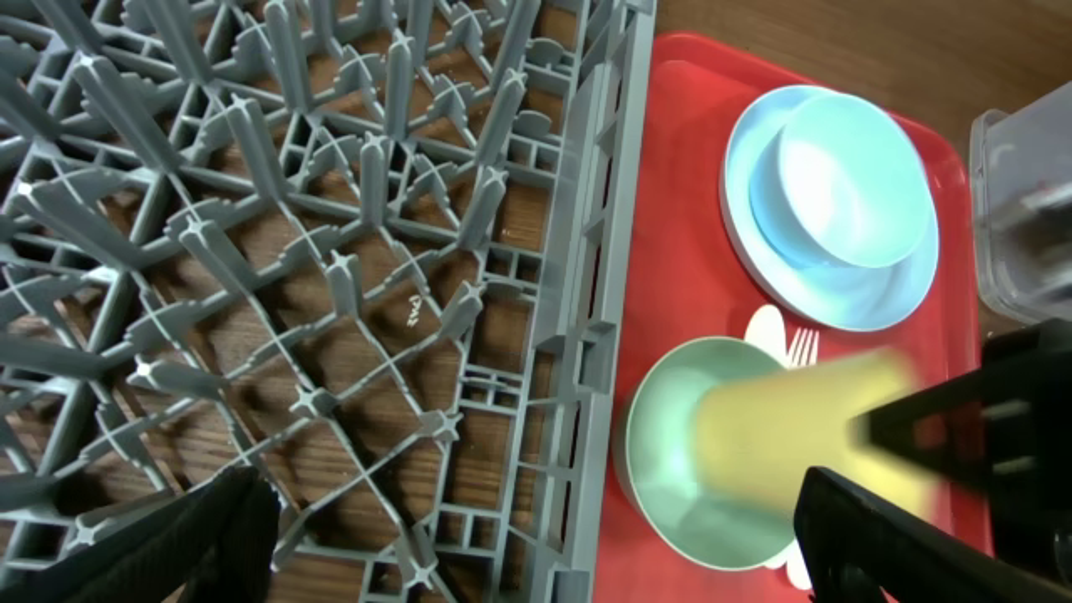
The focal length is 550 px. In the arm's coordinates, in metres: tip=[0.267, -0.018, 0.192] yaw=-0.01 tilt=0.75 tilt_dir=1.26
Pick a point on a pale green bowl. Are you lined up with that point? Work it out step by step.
Pale green bowl: pixel (724, 535)
Spot straight below the gripper: (430, 459)
Gap right in the picture: about 0.156 m
Gap up in the picture: about -0.037 m
Picture right, in the arm's axes = (cos(yaw), sin(yaw)) = (cos(-0.01), sin(-0.01)) = (1.000, -0.010)
Picture up, in the arm's axes = (-sin(yaw), cos(yaw)) = (0.010, 1.000)
Move = gap right * picture right + gap up * picture up = 0.156 * (1.000, -0.010) + (-0.037) * (0.010, 1.000) = (0.156, -0.039) m
New position = tip + move = (0.267, -0.018) + (0.156, -0.039) = (0.423, -0.057) m
Distance to move = sqrt(0.156^2 + (-0.039)^2) = 0.161 m
Lined up (within 0.02 m)? 0.161 >= 0.02, so no
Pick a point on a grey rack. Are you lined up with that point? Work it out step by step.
Grey rack: pixel (84, 133)
Spot straight below the gripper: (430, 459)
Gap right in the picture: about -0.180 m
Gap up in the picture: about 0.154 m
Picture right, in the arm's axes = (cos(yaw), sin(yaw)) = (cos(-0.01), sin(-0.01)) = (1.000, -0.010)
Picture up, in the arm's axes = (-sin(yaw), cos(yaw)) = (0.010, 1.000)
Move = gap right * picture right + gap up * picture up = -0.180 * (1.000, -0.010) + 0.154 * (0.010, 1.000) = (-0.178, 0.156) m
New position = tip + move = (0.267, -0.018) + (-0.178, 0.156) = (0.089, 0.138) m
Distance to move = sqrt((-0.178)^2 + 0.156^2) = 0.237 m
Lined up (within 0.02 m)? 0.237 >= 0.02, so no
